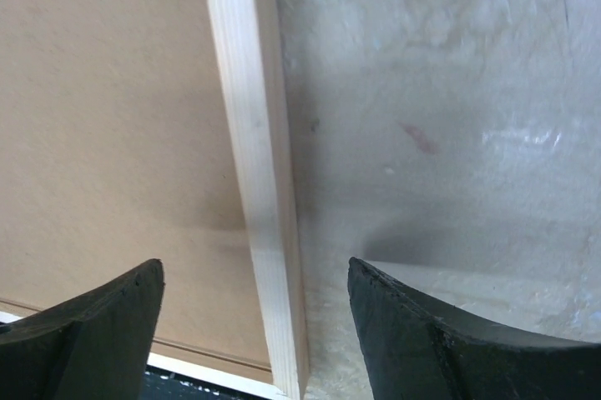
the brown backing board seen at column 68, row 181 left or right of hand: left
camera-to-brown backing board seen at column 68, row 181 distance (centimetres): 19.4
